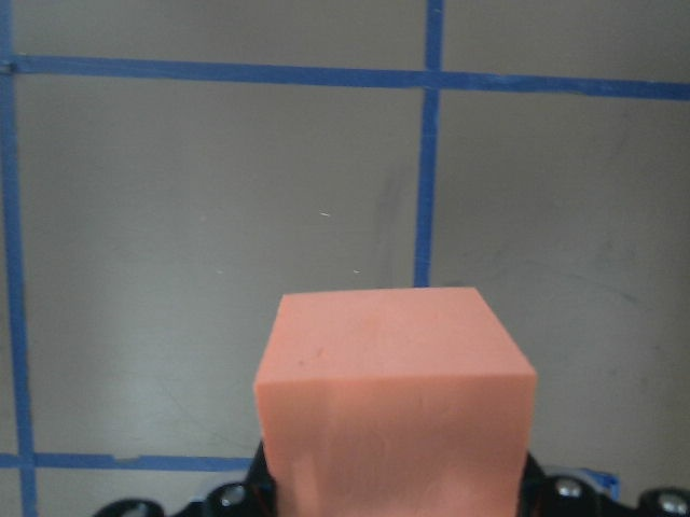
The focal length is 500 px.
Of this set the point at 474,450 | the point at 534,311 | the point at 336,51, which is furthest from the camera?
the point at 534,311

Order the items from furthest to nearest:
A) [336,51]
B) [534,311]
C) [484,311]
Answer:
[534,311] > [336,51] > [484,311]

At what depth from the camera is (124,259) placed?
29.9cm

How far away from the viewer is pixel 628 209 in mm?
304

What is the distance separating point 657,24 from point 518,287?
0.567 feet

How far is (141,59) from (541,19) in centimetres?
23.0

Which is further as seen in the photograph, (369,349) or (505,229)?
(505,229)

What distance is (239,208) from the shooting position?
297mm

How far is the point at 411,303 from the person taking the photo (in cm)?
14.4

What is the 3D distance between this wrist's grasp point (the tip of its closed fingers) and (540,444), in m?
0.208

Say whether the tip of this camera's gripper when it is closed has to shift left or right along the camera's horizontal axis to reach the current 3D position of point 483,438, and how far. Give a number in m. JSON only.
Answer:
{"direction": "right", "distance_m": 0.018}

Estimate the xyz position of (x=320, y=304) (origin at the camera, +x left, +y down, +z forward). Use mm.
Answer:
(7, 13, 146)

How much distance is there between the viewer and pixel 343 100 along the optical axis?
290 mm

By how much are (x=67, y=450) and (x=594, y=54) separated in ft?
1.318

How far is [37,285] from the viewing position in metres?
0.300

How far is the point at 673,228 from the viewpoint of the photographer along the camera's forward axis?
1.006 feet

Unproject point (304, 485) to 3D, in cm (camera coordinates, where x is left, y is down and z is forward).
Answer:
(1.0, 5.2, 11.5)

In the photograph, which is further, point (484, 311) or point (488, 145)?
point (488, 145)

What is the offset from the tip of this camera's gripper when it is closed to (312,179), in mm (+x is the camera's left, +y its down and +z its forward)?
(33, -106, 136)

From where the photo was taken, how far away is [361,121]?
29.2 centimetres

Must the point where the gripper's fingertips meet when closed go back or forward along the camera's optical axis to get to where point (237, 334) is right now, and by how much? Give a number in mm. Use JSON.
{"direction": "forward", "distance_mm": 147}

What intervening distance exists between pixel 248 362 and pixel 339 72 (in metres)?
0.182

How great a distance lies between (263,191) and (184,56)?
87 millimetres

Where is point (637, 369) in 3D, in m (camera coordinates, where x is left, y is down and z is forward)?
(-0.186, 0.070, 0.319)

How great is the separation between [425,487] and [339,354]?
0.118ft

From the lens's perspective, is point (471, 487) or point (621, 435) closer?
point (471, 487)

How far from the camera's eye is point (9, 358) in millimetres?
305
